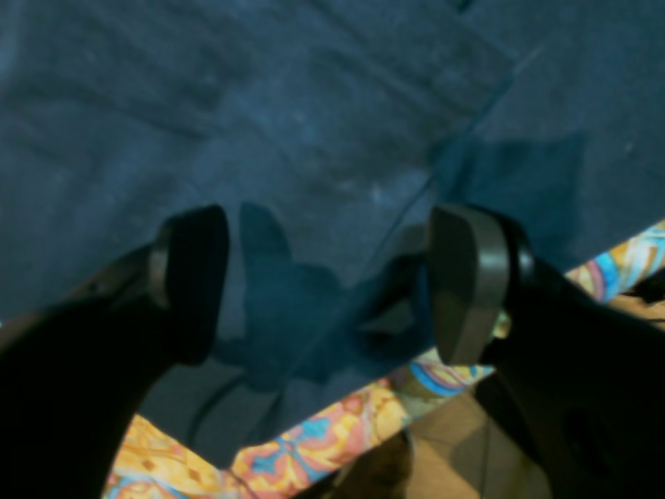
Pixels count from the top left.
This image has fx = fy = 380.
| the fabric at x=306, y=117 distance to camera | 5.4 inches |
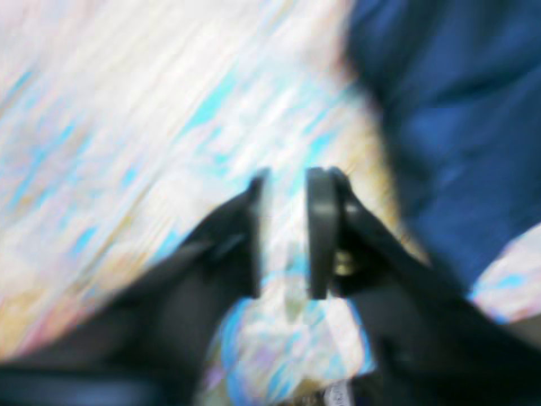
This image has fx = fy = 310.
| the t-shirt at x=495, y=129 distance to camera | 8.0 inches |
